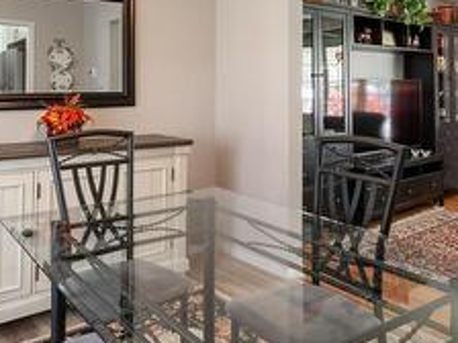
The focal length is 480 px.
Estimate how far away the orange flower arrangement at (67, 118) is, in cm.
275.7
